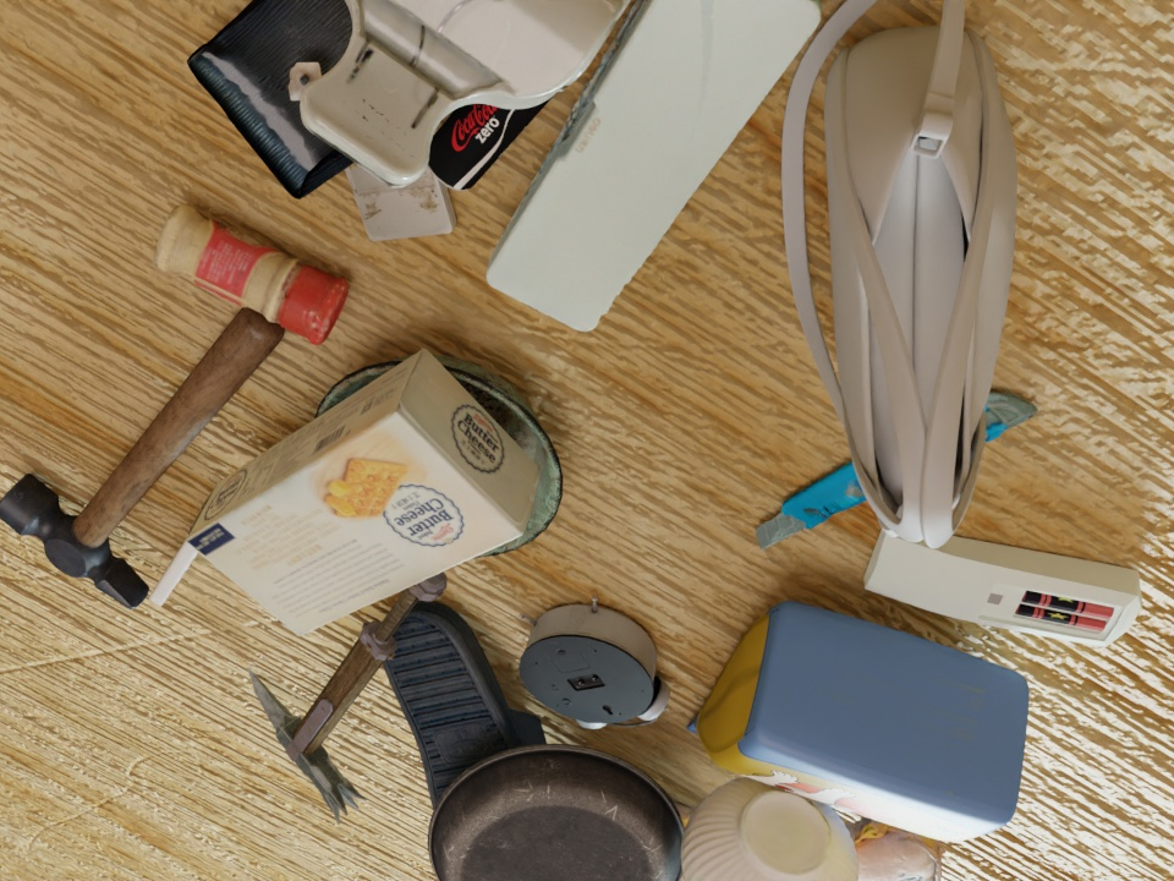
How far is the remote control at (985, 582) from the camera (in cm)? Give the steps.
Edge pixels: (869, 562), (1138, 612)
Real size across the line of sight ≈ 15.9 cm
Size in pixels = √((1138 - 869)² + (612 - 562)²) = 274 px
Focal length ≈ 1120 px
Depth = focal length · real size / size in pixels = 1120 · 15.9 / 274 = 65.0 cm
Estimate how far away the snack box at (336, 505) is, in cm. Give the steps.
Edge pixels: (155, 603), (472, 396)
Real size across the line of sight ≈ 22.8 cm
Size in pixels = √((472 - 155)² + (603 - 396)²) = 379 px
Depth = focal length · real size / size in pixels = 1120 · 22.8 / 379 = 67.4 cm
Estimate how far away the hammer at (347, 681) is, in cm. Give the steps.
Edge pixels: (251, 684), (445, 582)
Real size across the line of sight ≈ 16.3 cm
Size in pixels = √((445 - 251)² + (684 - 582)²) = 219 px
Depth = focal length · real size / size in pixels = 1120 · 16.3 / 219 = 83.4 cm
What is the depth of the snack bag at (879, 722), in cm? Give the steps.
Edge pixels: (717, 676), (1021, 778)
Real size across the line of sight ≈ 21.0 cm
Size in pixels = √((1021 - 717)² + (778 - 676)²) = 321 px
Depth = focal length · real size / size in pixels = 1120 · 21.0 / 321 = 73.3 cm
